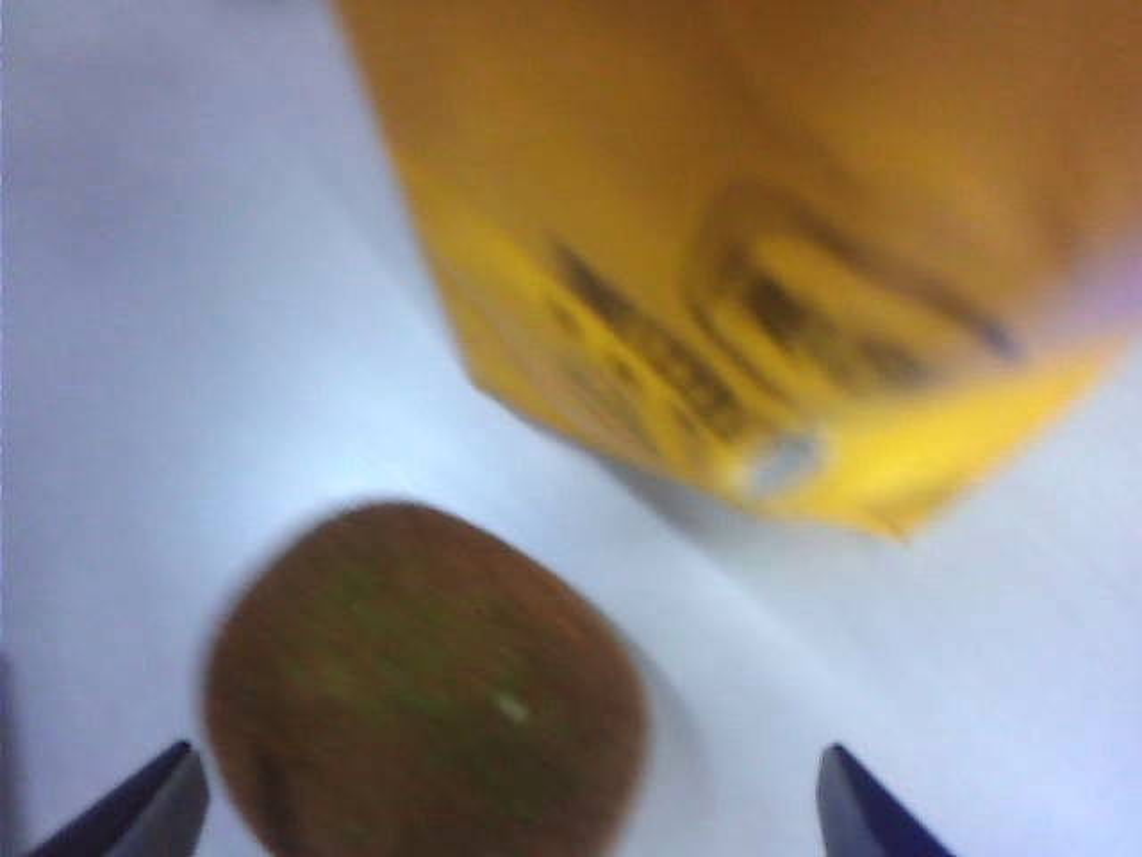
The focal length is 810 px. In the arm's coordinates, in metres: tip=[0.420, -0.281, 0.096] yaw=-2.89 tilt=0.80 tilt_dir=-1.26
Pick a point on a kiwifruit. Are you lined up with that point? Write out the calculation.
Kiwifruit: at (425, 688)
Going straight down, the gripper lands at: (530, 741)
Gap right in the picture: about -0.015 m
Gap up in the picture: about 0.007 m
Picture right, in the arm's axes = (cos(yaw), sin(yaw)) = (cos(-2.89), sin(-2.89)) = (-0.969, -0.249)
Picture up, in the arm's axes = (-sin(yaw), cos(yaw)) = (0.249, -0.969)
Move = gap right * picture right + gap up * picture up = -0.015 * (-0.969, -0.249) + 0.007 * (0.249, -0.969) = (0.016, -0.003) m
Goal = tip + move = (0.420, -0.281) + (0.016, -0.003) = (0.436, -0.284) m
Length of the move = sqrt(0.016^2 + (-0.003)^2) = 0.016 m
Lined up (within 0.02 m)? 0.016 < 0.02, so yes
